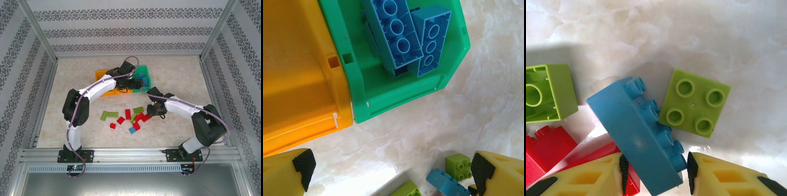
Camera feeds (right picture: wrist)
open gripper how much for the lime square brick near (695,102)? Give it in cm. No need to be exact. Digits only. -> 3
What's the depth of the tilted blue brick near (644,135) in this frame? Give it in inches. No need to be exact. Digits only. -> 3
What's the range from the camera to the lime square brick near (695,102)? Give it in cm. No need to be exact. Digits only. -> 8
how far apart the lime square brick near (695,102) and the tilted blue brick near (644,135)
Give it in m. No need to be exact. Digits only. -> 0.03
